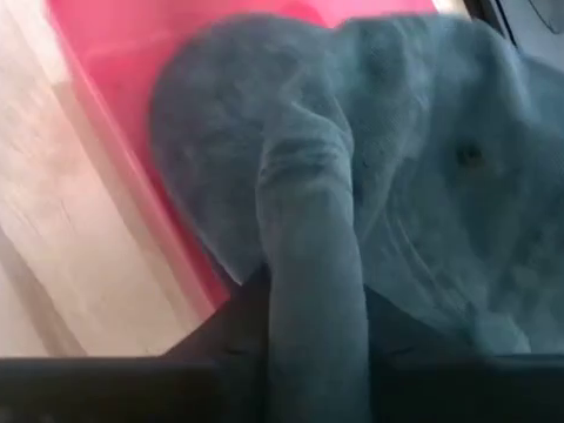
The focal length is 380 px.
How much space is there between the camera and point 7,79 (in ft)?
0.548

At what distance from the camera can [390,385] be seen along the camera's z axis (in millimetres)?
62

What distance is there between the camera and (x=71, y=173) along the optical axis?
176 millimetres

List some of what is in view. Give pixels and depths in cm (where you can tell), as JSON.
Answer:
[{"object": "hat", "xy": [422, 153]}, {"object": "tray", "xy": [115, 71], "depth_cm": 18.9}]

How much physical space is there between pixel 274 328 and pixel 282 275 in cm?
1.0

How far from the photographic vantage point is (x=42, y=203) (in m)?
0.169

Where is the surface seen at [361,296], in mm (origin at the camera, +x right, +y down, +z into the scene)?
(16, 18, 79)

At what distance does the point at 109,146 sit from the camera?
7.34 inches

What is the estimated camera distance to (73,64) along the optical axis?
0.181 m

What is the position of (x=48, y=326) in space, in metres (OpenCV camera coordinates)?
(-0.105, 0.051, 0.166)

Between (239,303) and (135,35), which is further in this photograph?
(135,35)

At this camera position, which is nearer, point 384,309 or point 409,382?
point 409,382

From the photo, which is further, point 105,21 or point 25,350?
point 105,21

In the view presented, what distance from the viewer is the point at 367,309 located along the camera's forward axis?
77 mm

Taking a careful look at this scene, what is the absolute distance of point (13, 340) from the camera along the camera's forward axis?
159 mm

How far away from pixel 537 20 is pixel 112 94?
1.297ft

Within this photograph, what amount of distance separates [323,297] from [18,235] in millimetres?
155

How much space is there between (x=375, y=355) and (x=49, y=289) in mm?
158
